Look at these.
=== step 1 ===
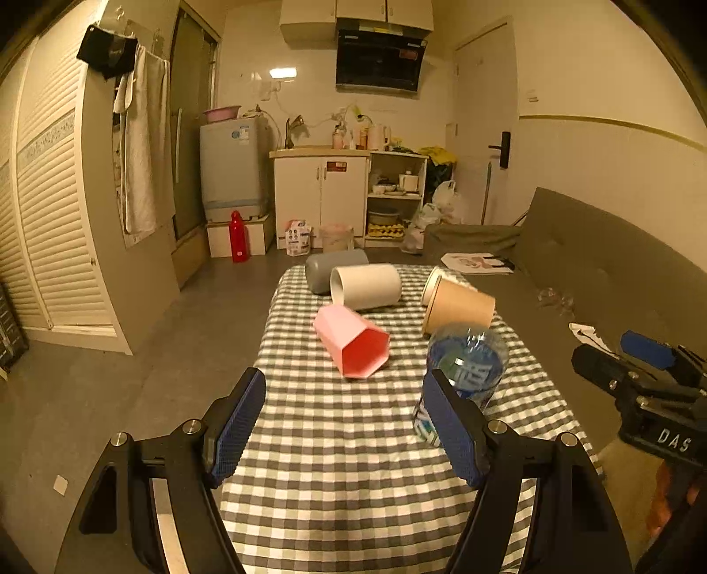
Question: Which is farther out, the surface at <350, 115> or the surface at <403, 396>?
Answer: The surface at <350, 115>.

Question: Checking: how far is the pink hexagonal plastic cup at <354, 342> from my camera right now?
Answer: 0.28 m.

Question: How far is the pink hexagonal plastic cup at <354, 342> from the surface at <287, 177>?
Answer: 1.88 m.

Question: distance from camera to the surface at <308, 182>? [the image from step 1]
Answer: 1.87 m.

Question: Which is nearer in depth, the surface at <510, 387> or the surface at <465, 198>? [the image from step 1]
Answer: The surface at <510, 387>.

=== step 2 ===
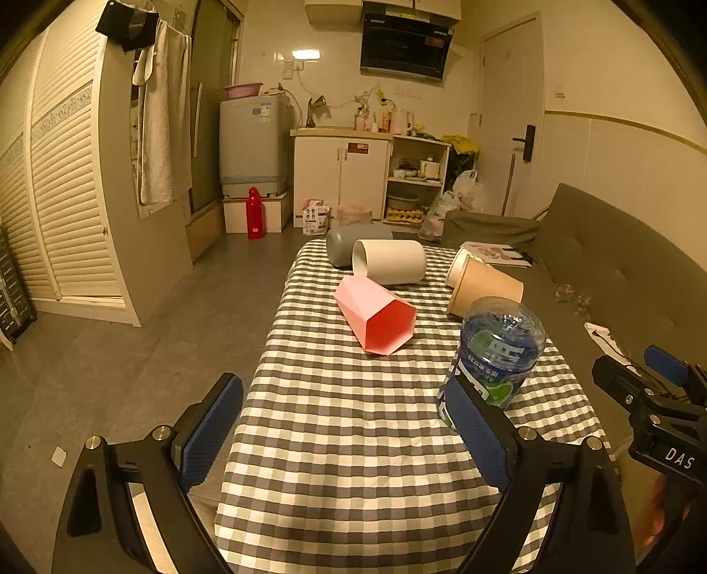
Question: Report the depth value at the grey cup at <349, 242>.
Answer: 0.42 m.

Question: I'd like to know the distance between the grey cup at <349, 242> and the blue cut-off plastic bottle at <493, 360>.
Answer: 0.30 m.

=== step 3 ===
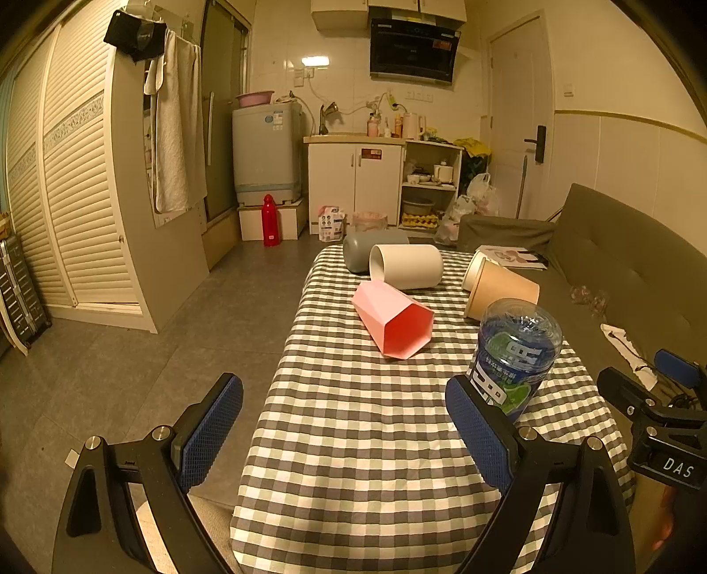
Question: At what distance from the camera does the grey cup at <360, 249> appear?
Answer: 0.42 m.

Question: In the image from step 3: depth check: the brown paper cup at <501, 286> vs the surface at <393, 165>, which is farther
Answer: The surface at <393, 165>.

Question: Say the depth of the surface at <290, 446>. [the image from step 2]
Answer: 0.19 m.

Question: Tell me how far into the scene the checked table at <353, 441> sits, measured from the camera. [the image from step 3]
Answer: 0.20 m.

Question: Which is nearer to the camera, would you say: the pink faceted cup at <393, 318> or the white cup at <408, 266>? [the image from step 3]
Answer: The pink faceted cup.

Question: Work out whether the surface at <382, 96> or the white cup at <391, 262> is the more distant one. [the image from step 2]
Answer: The surface at <382, 96>.

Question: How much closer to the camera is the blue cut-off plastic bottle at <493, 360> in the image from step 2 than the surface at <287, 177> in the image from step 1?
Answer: 1.67 m.

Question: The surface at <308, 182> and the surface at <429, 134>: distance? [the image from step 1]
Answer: 1.24 m.

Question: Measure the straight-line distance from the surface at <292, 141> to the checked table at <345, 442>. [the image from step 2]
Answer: 2.16 m.

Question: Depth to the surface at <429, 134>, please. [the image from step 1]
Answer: 2.05 m.

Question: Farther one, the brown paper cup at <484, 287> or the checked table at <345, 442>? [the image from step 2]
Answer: The brown paper cup.

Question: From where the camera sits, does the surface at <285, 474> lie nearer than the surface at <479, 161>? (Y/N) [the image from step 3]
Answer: Y.

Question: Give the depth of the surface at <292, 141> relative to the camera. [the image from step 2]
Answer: 1.83 m.

